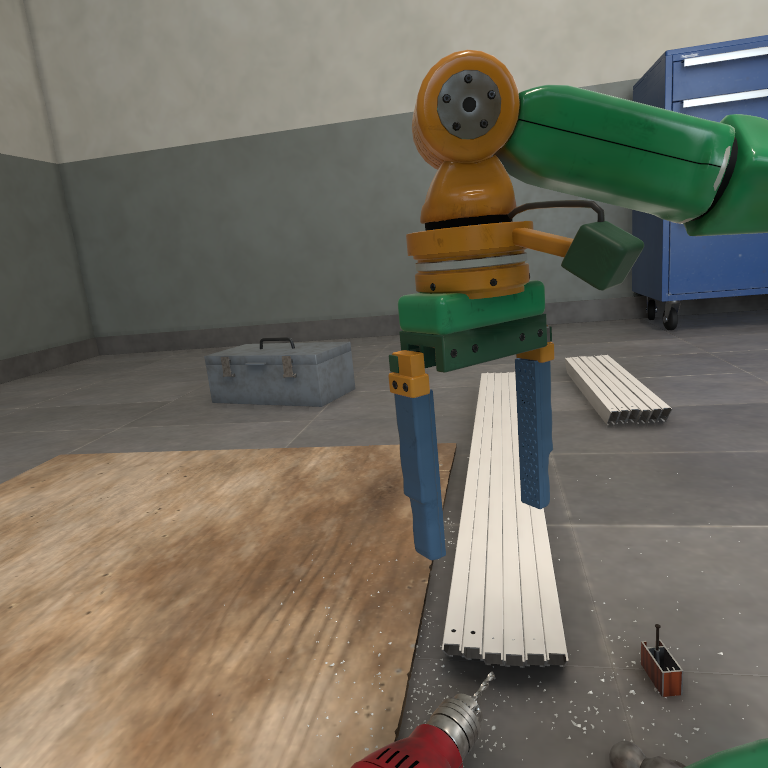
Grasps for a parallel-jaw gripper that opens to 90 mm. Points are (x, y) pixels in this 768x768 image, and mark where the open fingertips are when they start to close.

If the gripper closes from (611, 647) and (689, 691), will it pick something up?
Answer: No

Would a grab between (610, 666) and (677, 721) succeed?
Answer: No

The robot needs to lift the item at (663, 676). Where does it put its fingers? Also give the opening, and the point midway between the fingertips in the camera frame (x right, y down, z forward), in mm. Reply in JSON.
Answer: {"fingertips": [[638, 662], [684, 658]], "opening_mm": 41, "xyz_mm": [249, 248, 506]}

